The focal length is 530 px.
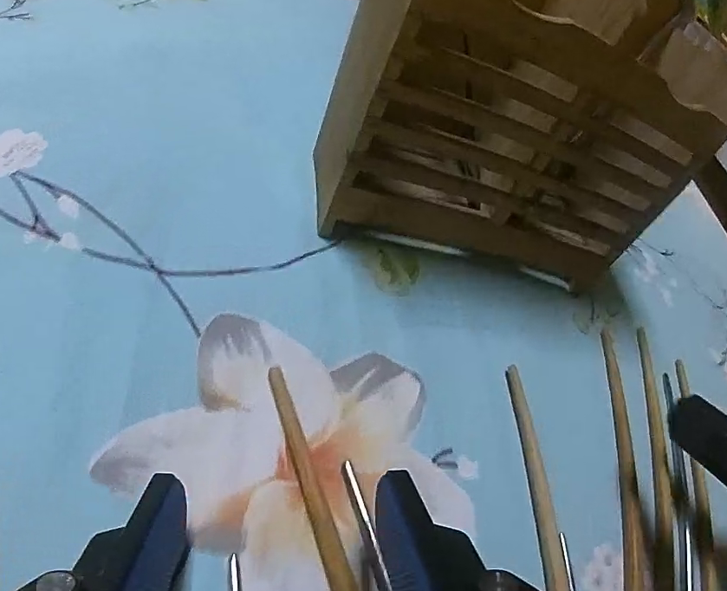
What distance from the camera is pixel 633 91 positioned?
16.4 cm

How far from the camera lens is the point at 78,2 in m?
0.27

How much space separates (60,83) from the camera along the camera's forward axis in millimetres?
214

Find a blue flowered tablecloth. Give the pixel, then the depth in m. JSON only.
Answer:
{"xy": [43, 318], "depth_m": 0.145}

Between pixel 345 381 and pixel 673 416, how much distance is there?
0.14 meters

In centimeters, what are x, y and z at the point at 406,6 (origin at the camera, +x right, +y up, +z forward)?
(1.6, 8.5, 14.2)

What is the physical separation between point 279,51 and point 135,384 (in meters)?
0.23

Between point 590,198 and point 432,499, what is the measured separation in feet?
0.45

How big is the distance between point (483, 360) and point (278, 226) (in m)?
0.10

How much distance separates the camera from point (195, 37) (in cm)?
27.5

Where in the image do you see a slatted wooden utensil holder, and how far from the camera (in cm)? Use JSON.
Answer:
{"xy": [521, 126], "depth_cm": 17.8}

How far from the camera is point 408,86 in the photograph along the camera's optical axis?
16.3 cm

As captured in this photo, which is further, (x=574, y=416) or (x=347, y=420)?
(x=574, y=416)

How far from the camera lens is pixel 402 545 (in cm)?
9.8

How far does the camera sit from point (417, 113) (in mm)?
172

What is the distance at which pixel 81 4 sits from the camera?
0.27 meters

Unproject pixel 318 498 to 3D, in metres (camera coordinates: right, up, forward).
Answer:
(-0.012, -0.058, 0.146)

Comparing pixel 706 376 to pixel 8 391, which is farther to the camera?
pixel 706 376

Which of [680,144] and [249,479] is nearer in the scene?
[249,479]

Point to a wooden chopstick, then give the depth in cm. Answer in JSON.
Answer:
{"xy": [321, 527], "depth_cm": 14.2}
